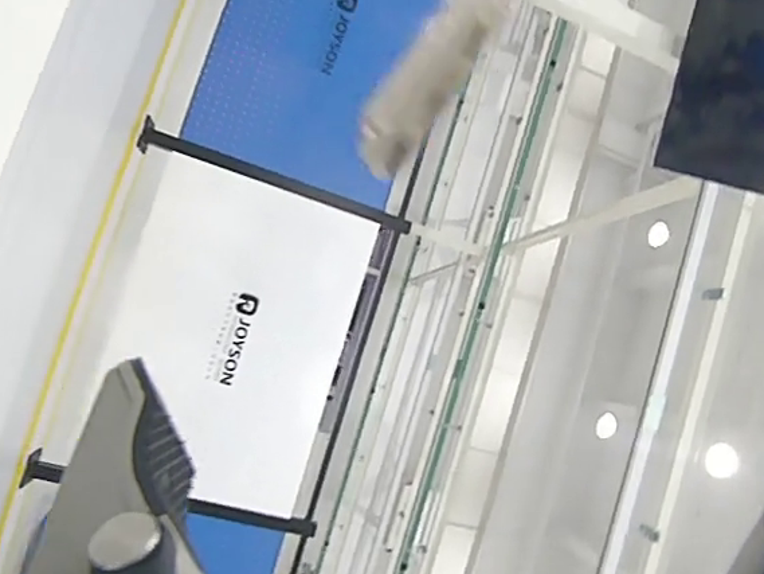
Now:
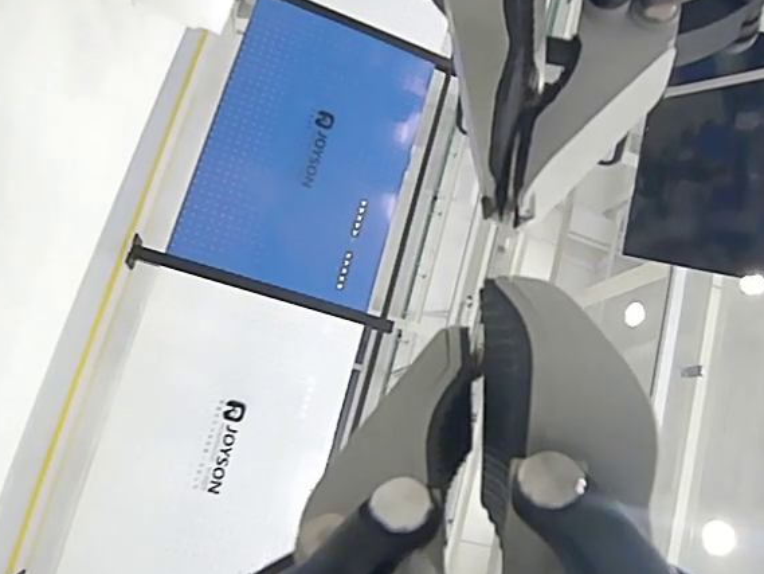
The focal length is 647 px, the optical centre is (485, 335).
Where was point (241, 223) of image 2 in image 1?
[257, 110]
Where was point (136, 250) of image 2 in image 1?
[148, 133]
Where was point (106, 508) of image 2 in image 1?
hidden
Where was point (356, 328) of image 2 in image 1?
[372, 228]
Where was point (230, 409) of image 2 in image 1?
[243, 302]
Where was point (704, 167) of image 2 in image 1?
[746, 81]
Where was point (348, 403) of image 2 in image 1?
[362, 306]
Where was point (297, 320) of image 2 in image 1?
[312, 215]
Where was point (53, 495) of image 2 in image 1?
[66, 376]
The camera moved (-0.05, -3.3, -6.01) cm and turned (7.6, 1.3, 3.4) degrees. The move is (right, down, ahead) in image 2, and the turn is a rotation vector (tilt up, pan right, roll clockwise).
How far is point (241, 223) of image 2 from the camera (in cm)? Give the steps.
Same point in image 1: (257, 110)
Lens distortion: small
With the camera's turn undone = (257, 110) rotated by (-7.6, -1.3, -3.4) degrees = (238, 215)
Disparity in y = 215 − 223 = -8 px, too small to triangulate
Depth by eye ≈ 294.5 cm
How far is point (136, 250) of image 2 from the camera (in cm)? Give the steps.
Same point in image 1: (148, 133)
Lens distortion: small
With the camera's turn undone = (148, 133) rotated by (-7.6, -1.3, -3.4) degrees = (131, 242)
Disparity in y = 242 − 250 = -8 px, too small to triangulate
Depth by eye ≈ 271.9 cm
